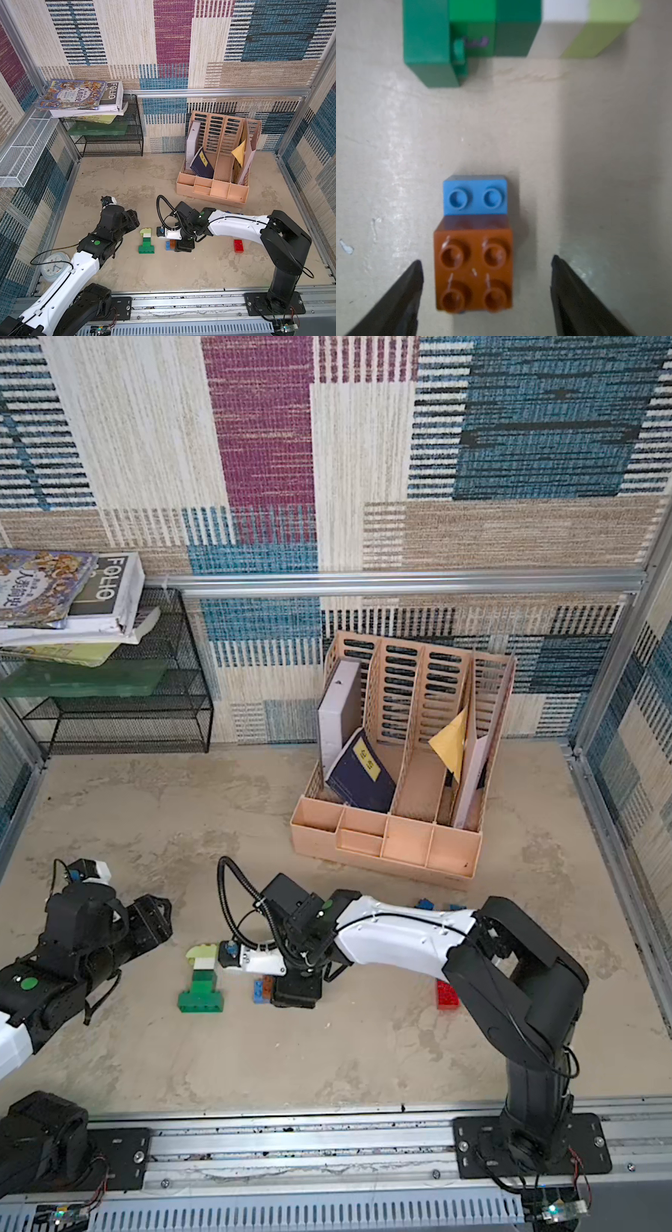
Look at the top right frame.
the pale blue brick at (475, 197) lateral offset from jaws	0.7 cm left.
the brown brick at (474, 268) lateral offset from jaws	0.6 cm left.
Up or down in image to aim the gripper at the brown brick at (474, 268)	Up.
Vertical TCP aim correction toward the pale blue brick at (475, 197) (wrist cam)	Up.
